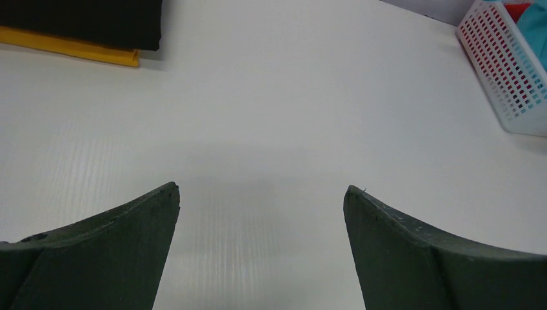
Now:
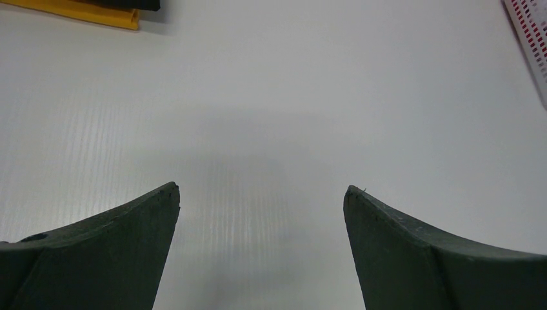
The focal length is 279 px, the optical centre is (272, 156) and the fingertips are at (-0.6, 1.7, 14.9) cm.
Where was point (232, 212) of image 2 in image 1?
[224, 228]
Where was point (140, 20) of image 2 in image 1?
[140, 58]
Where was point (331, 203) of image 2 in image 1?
[314, 220]
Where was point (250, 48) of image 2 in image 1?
[239, 82]
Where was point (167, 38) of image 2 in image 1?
[163, 74]
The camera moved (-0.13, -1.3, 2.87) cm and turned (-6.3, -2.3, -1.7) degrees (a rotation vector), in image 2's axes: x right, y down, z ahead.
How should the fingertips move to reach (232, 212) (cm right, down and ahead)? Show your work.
Same point in image 1: (224, 228)
Lens distortion: small
With the camera's turn undone = (224, 228) rotated by (6.3, 2.3, 1.7) degrees = (235, 194)
Disparity in y = 194 − 212 = -18 px
Pixels from centre = 194 − 156 = 38 px
Depth = (focal length × move down − pixels from centre × move ahead) ÷ disparity = (279 × (-1.3) − 38 × 2.87) ÷ (-18) = (-362.7 − 109.06) ÷ (-18) = -471.76 ÷ (-18) = 26.2 cm
Right of the camera = (x − centre x) × depth ÷ focal length = (232 − 272) × 26.2 ÷ 279 = -3.8 cm
Down from the camera = (y − centre y) × depth ÷ focal length = (212 − 156) × 26.2 ÷ 279 = 5.3 cm
Offset = (right, down, depth) − fingertips = (-3.8, 5.3, 26.2) − (-0.6, 1.7, 14.9) = (-3.2, 3.6, 11.3) cm
Is that point where the fingertips would close? no
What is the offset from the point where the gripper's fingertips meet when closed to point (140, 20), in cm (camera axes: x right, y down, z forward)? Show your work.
Same point in image 1: (140, 58)
Lens distortion: small
With the camera's turn undone = (140, 58) rotated by (6.3, 2.3, 1.7) degrees = (151, 20)
Disparity in x = 151 − 140 = 11 px
Pixels from centre = 151 − 272 = -121 px
Depth = (focal length × move right − pixels from centre × move ahead) ÷ disparity = (279 × (-0.13) − (-121) × 2.87) ÷ 11 = (-36.27 − (-347.27)) ÷ 11 = 311 ÷ 11 = 28.3 cm
Right of the camera ≈ -13.5 cm
Down from the camera ≈ -14.0 cm
Offset = (right, down, depth) − fingertips = (-13.5, -14.0, 28.3) − (-0.6, 1.7, 14.9) = (-12.9, -15.7, 13.4) cm
Is that point where the fingertips would close? no
